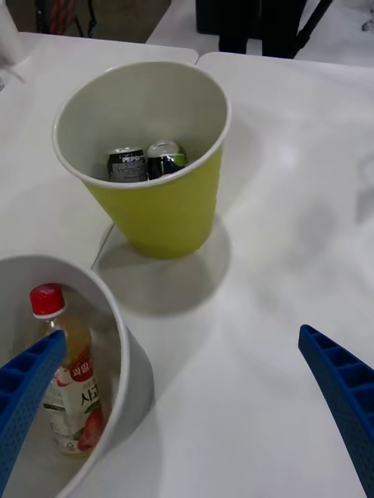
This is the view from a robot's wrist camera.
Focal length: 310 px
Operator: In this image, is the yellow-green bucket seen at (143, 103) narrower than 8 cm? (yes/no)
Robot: No
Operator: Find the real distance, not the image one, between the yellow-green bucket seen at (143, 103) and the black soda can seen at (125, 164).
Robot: I get 9.1 cm.
